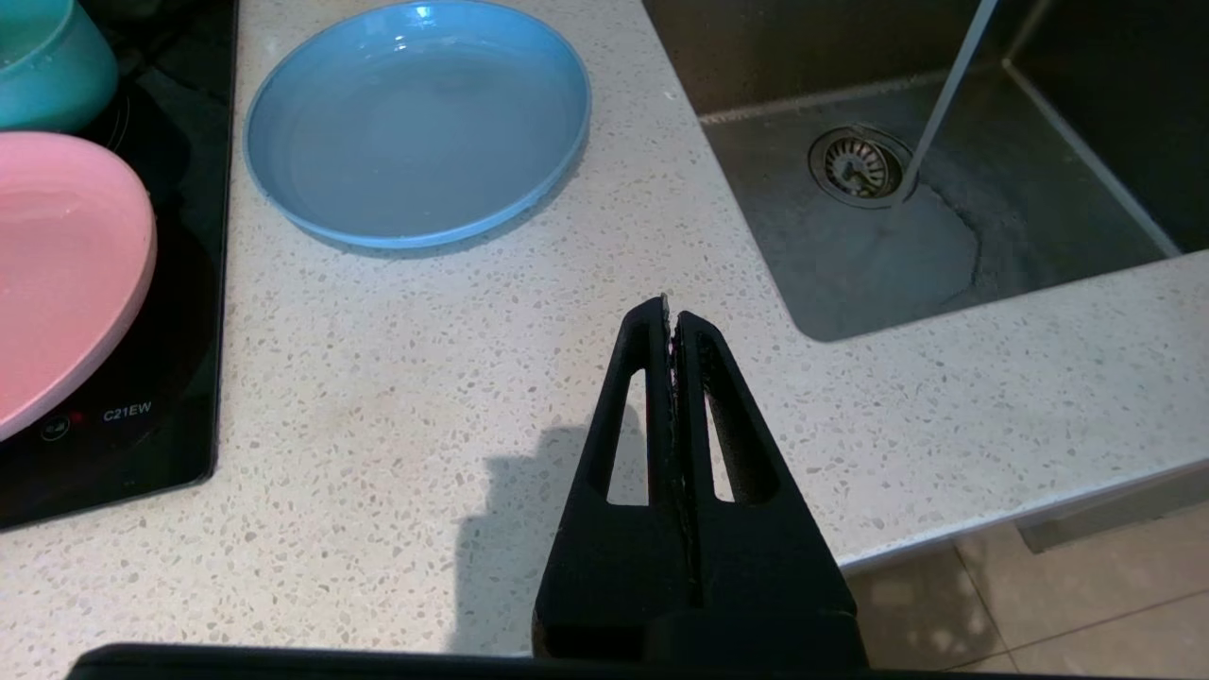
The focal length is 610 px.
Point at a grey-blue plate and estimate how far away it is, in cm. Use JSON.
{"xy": [417, 128], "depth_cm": 37.5}
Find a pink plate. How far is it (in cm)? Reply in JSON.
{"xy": [77, 218], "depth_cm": 32.5}
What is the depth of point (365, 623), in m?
0.257
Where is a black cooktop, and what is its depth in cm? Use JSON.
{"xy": [119, 447], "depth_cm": 28.5}
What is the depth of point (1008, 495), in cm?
27.5
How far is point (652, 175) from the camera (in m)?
0.367
